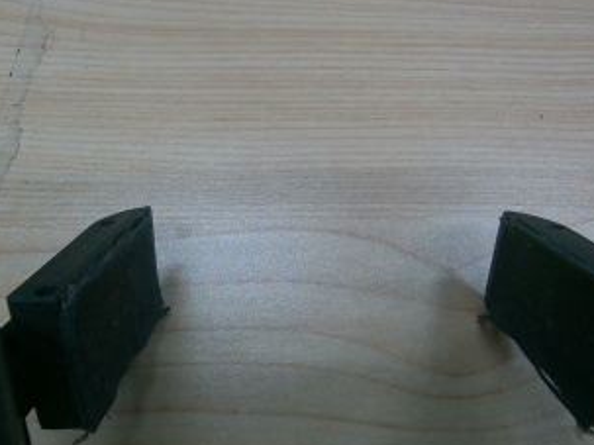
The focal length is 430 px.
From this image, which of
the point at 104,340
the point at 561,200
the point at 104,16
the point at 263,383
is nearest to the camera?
the point at 104,340

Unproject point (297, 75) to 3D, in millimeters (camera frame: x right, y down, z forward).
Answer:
(0, -51, 148)

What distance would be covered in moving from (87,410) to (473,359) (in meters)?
0.089

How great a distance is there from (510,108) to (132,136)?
4.93 inches

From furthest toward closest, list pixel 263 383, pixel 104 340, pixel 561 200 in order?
1. pixel 561 200
2. pixel 263 383
3. pixel 104 340

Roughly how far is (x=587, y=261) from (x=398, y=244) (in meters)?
0.051

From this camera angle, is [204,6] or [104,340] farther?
[204,6]

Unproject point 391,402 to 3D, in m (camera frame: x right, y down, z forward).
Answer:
(0.023, 0.043, 0.103)

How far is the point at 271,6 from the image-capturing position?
16.4 cm

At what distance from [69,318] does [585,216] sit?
0.449 ft

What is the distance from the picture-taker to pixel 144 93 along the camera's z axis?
0.143 m

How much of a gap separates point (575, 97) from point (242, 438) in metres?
0.151

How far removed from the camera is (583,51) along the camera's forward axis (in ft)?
0.517

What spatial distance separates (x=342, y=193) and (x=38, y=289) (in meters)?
0.086

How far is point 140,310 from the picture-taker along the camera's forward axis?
84 mm

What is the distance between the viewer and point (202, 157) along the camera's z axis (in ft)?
0.432

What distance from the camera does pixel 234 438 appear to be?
0.321 ft

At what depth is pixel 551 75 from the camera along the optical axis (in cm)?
15.2

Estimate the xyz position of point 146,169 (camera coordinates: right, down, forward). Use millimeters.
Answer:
(-46, -16, 129)

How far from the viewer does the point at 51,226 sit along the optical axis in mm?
119

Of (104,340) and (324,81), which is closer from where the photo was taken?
(104,340)

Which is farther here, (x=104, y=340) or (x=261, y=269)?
(x=261, y=269)

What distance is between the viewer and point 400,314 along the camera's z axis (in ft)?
0.368
